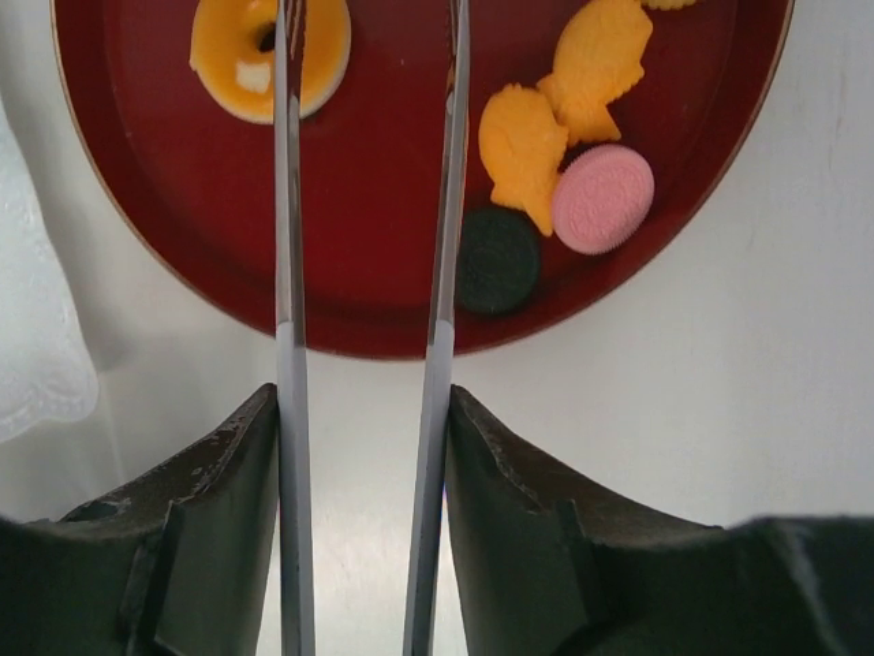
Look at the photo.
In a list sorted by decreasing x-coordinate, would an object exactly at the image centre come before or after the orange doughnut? before
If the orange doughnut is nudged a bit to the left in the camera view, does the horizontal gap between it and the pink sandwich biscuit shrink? no
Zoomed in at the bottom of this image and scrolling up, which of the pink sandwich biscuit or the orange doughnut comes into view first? the pink sandwich biscuit
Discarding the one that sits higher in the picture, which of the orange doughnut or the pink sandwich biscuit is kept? the pink sandwich biscuit
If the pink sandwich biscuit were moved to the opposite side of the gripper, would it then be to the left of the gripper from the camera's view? yes
